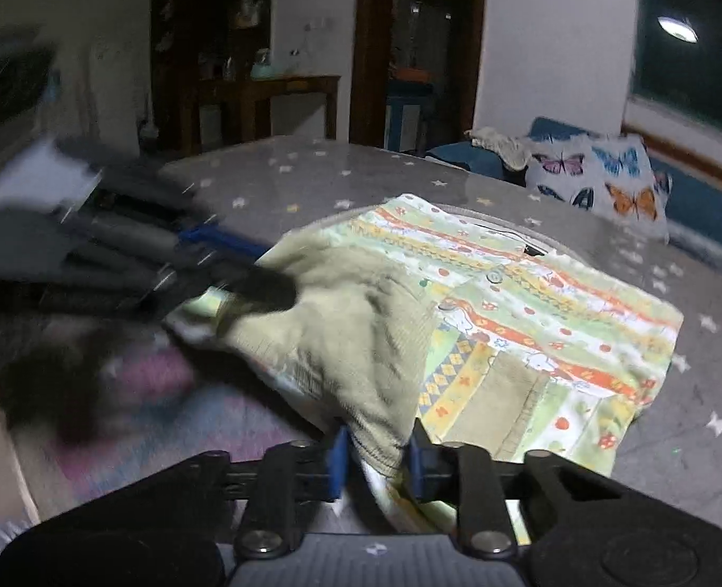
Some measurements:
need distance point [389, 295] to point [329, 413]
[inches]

~2.0 inches

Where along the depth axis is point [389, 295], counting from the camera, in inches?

~5.9 inches

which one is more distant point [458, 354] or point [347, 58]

point [347, 58]

